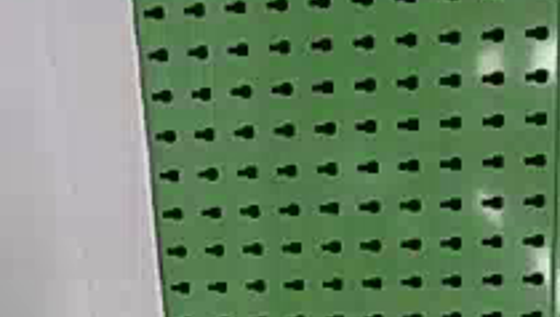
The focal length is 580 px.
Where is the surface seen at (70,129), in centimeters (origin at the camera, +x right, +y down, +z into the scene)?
(-19.5, -2.7, 54.6)

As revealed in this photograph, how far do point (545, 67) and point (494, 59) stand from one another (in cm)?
5.4

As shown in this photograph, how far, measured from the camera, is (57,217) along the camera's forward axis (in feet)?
1.707

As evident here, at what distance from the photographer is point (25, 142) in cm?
48.9

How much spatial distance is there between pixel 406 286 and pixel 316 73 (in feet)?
0.866

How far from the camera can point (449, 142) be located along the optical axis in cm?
62.4

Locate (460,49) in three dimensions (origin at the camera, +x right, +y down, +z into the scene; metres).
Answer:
(0.192, -0.116, 0.610)

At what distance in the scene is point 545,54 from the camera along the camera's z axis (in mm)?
601

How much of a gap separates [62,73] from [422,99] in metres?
0.364

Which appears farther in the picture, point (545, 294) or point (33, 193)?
point (545, 294)

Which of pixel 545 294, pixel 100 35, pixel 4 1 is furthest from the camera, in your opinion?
pixel 545 294

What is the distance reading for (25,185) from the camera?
487mm

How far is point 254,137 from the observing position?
25.68 inches

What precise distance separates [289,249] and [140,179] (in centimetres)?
19.0

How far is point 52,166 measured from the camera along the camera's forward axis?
517 millimetres

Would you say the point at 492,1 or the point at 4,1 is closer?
the point at 4,1

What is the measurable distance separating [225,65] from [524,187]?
1.165 ft

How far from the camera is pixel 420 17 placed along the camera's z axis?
0.611 meters

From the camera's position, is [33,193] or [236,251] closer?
[33,193]

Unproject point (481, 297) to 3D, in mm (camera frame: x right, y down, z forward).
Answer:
(230, 159, 645)

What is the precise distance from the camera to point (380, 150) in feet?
2.082

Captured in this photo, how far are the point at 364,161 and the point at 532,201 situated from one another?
0.190 m

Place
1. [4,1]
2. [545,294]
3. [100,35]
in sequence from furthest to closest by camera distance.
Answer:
[545,294], [100,35], [4,1]
